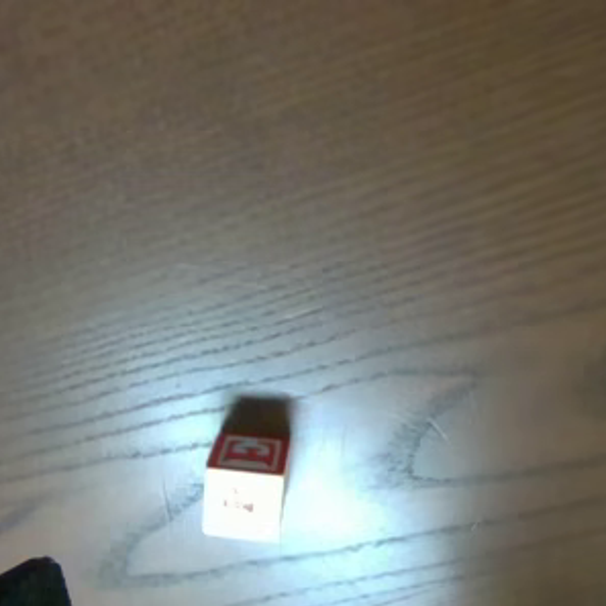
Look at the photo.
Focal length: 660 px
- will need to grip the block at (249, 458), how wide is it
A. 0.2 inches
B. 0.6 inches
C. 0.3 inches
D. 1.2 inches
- D
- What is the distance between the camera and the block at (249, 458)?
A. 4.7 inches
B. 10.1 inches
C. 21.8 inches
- B
